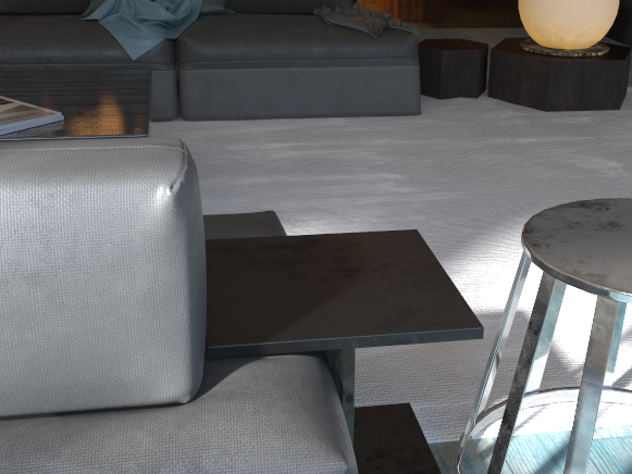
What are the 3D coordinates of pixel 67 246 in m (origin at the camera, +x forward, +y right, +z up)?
(1.17, -0.29, -0.01)

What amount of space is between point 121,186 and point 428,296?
57 centimetres

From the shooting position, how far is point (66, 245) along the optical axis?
1.17 meters

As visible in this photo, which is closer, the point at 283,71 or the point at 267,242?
the point at 267,242

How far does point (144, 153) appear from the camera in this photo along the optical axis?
1237 mm

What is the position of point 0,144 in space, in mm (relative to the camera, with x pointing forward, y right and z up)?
(1278, -409, 121)

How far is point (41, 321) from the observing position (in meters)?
1.18

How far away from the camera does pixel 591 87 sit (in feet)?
14.0

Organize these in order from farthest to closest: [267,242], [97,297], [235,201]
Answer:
[235,201]
[267,242]
[97,297]

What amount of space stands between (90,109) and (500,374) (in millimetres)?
1561

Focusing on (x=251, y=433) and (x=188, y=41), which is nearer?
(x=251, y=433)

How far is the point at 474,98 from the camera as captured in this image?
4520mm

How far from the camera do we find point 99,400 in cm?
125

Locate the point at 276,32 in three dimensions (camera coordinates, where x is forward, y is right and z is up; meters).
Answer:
(4.07, -0.16, 0.86)

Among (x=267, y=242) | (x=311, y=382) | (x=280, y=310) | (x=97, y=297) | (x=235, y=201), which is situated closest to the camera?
(x=97, y=297)

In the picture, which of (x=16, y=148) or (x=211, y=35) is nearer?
(x=16, y=148)

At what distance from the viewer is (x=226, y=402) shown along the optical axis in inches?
48.9

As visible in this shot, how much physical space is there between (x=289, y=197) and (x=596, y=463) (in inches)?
64.0

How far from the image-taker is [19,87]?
3240 millimetres

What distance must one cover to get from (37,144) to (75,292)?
224 millimetres

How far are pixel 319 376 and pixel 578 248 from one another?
46 centimetres

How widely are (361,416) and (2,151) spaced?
951mm

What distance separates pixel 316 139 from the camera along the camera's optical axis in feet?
12.5
